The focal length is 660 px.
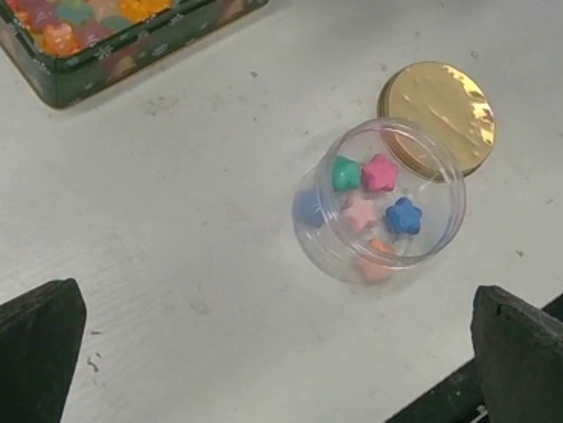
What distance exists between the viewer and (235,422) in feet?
1.155

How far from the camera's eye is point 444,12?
0.486 metres

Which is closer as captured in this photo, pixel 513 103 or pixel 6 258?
pixel 6 258

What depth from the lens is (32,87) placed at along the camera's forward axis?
1.229ft

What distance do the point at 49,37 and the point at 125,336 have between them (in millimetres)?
172

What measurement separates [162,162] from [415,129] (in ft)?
0.500

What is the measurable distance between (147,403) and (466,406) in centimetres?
19.2

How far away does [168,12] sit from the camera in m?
0.358

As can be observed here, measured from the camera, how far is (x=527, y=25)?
50.8cm

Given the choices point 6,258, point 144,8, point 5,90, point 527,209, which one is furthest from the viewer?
point 527,209

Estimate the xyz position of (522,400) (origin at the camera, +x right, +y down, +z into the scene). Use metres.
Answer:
(0.042, 0.033, 0.114)

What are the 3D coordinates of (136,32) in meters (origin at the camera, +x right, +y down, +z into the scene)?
(-0.077, -0.095, 0.354)

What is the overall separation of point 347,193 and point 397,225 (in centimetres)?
3.6

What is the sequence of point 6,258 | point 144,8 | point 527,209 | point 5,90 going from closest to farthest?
point 6,258, point 5,90, point 144,8, point 527,209

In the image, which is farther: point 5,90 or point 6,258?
point 5,90

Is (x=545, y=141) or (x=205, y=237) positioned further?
(x=545, y=141)

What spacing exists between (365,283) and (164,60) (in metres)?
0.182

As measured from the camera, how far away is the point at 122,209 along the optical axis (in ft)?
1.211

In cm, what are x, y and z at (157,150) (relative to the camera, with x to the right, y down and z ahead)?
(-7.1, -3.5, 38.6)

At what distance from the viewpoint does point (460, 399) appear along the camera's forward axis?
39.8cm

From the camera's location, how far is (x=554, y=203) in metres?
0.463

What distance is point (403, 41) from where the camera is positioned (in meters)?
0.466

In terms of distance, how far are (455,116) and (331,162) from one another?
0.126 metres
